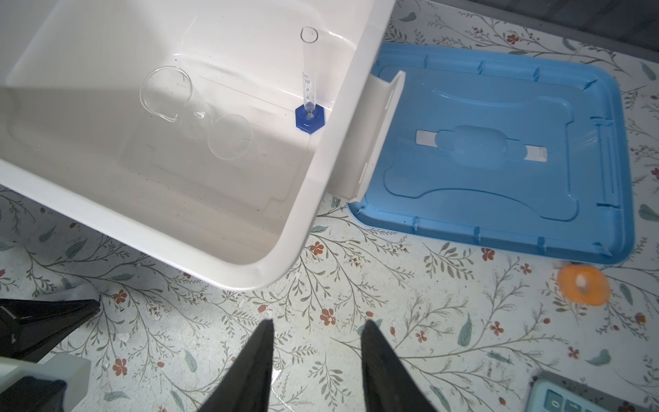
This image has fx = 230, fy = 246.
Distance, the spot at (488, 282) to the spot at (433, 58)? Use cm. 29 cm
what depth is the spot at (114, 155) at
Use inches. 12 in
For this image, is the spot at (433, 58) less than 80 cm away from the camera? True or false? true
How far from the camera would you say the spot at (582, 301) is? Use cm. 26 cm
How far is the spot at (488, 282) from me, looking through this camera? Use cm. 28 cm
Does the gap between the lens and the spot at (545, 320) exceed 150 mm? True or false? true
